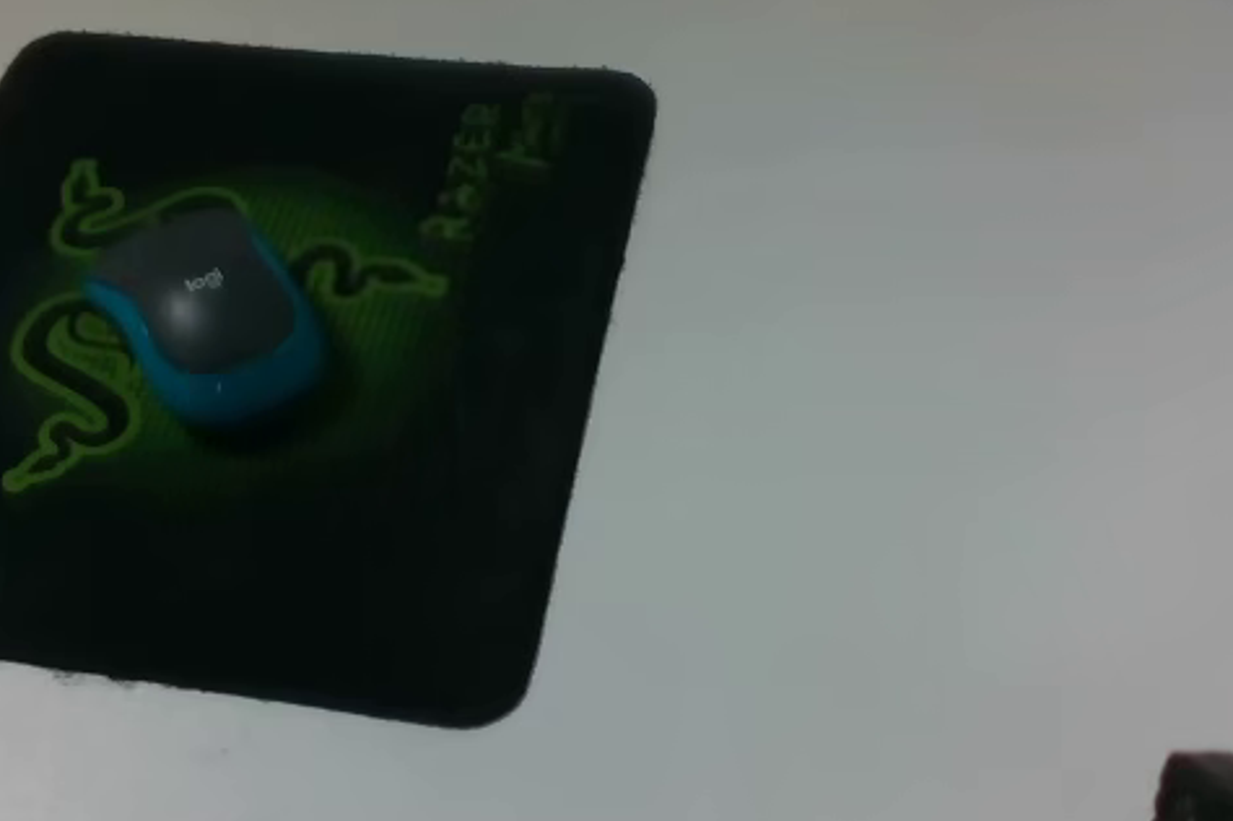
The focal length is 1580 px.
If the image centre were the origin and the x-axis pointed right, would the mouse's x value be negative or positive? negative
Would a gripper nudging the mouse straight to the image's closest side edge push it right or left? left
